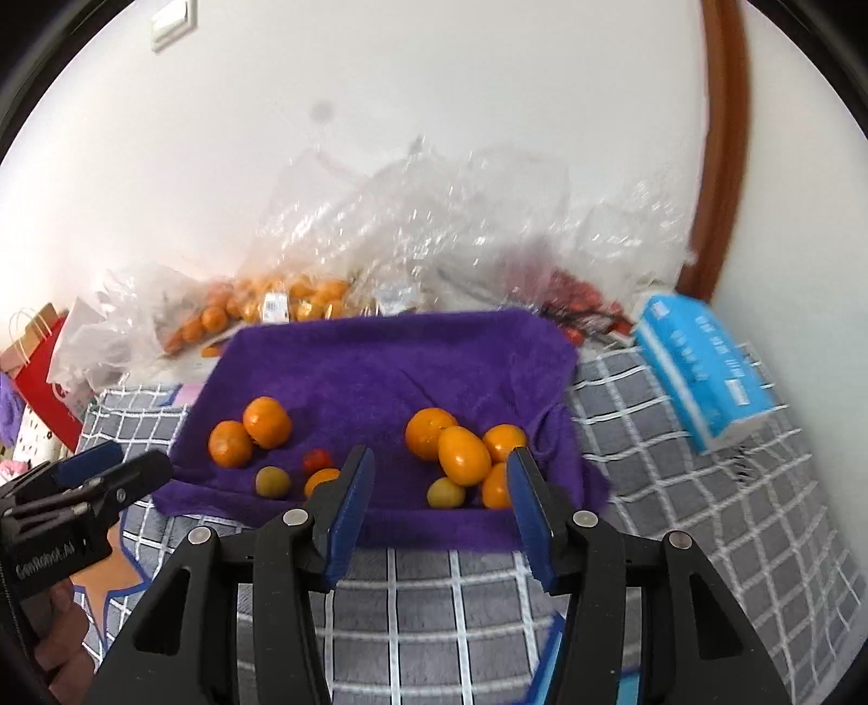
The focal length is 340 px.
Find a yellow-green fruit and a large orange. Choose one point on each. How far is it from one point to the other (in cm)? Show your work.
Yellow-green fruit: at (444, 495), depth ≈ 21.0 cm
Large orange: at (426, 424), depth ≈ 24.0 cm
Gap in the image plane ≈ 4.5 cm
Depth gap = 24.0 - 21.0 = 3.0 cm
Straight-line distance = √(gap in the image plane² + depth gap²) = √(4.5² + 3.0²) = 5.4 cm
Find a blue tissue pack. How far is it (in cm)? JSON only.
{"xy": [721, 402], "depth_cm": 19.5}
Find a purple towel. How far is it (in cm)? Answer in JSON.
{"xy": [351, 380], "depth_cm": 31.7}
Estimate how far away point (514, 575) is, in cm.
18.3
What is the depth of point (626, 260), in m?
0.359
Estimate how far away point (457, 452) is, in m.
0.212
